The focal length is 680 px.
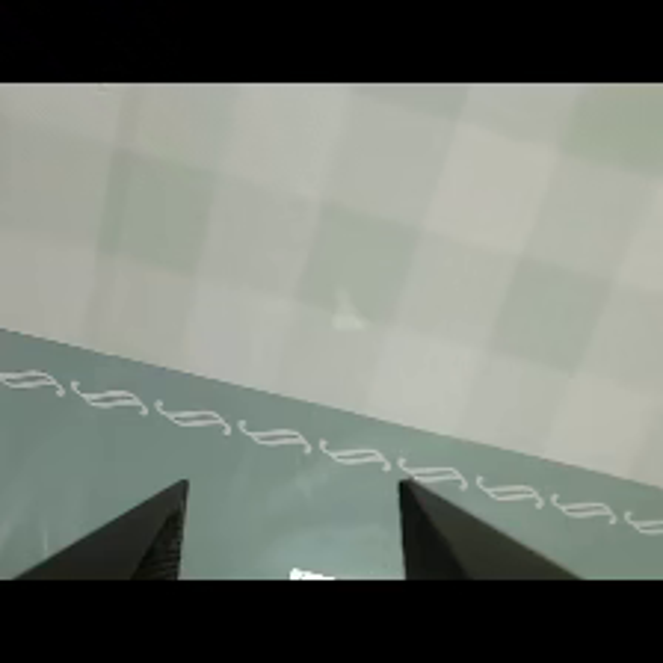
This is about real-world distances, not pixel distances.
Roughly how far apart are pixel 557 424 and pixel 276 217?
14.5 centimetres

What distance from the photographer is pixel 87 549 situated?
0.144m

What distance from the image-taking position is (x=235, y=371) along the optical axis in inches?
10.86

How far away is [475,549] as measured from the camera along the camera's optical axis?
0.147 metres

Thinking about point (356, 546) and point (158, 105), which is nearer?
point (158, 105)

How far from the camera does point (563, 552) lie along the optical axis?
30.5 cm

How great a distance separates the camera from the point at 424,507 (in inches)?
6.80

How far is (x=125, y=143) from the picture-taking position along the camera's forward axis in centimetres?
24.7

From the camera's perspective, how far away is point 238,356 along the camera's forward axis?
0.898 ft

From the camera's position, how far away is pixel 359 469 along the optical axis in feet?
0.953

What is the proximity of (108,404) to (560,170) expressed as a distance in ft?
0.650

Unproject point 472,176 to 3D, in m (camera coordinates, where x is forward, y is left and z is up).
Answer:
(0.253, -0.069, 0.072)

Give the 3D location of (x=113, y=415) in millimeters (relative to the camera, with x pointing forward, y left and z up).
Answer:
(281, 72, -19)

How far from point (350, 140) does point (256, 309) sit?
0.237ft

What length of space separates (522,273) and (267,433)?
0.120 meters

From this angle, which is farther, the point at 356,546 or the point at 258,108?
the point at 356,546

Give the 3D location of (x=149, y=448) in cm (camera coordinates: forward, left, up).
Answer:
(28.6, 5.8, -3.3)

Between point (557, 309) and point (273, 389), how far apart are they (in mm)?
117

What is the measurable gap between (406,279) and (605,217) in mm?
78

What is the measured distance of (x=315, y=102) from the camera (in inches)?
9.61
